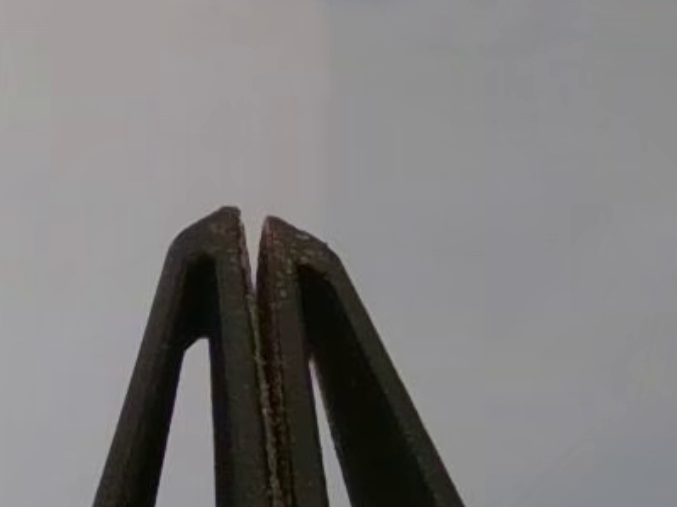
### What's the range from the camera to the spot at (560, 416)? Reply in plain English.
From where the picture was taken, the spot at (560, 416) is about 59.1 cm away.

### What's the range from the camera to the spot at (116, 38)? Reply in plain English.
From where the picture was taken, the spot at (116, 38) is about 35.0 cm away.

### What's the range from the camera to the spot at (599, 43)? Reply in plain English.
From where the picture was taken, the spot at (599, 43) is about 39.3 cm away.

### What's the range from the camera to the spot at (185, 80)? Reply in plain English.
From where the picture was taken, the spot at (185, 80) is about 37.0 cm away.

### What's the range from the camera to the spot at (131, 275)? Reply in plain English.
From where the picture was taken, the spot at (131, 275) is about 44.3 cm away.

### What's the range from the camera to the spot at (503, 61)? Reply in plain English.
From where the picture was taken, the spot at (503, 61) is about 39.0 cm away.

